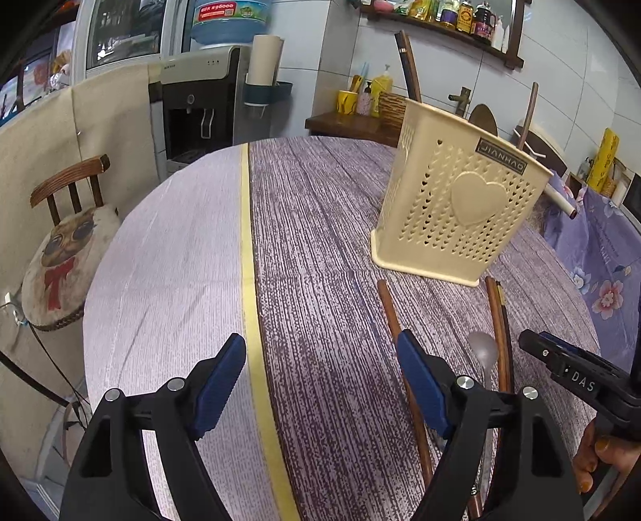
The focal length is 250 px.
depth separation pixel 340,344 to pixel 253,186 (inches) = 5.2
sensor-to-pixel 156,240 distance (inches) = 8.4
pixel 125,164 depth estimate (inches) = 22.6
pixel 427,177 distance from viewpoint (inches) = 6.5
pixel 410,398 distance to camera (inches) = 5.7
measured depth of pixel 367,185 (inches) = 14.3
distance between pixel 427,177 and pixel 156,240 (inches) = 10.2
